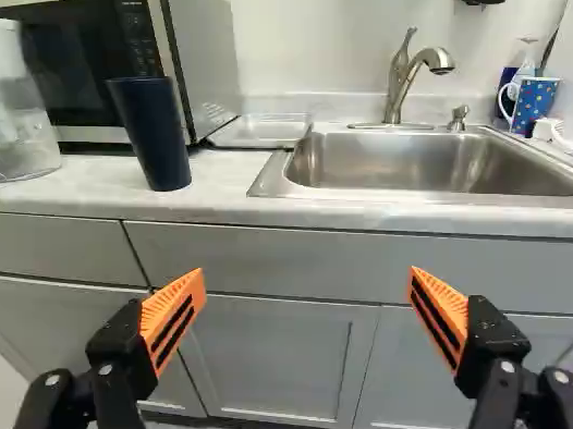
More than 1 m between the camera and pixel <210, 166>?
no
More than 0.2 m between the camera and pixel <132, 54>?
yes
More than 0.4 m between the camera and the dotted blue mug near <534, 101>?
yes
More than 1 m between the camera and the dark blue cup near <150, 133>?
no
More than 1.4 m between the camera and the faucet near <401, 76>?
no
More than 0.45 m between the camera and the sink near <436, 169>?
yes
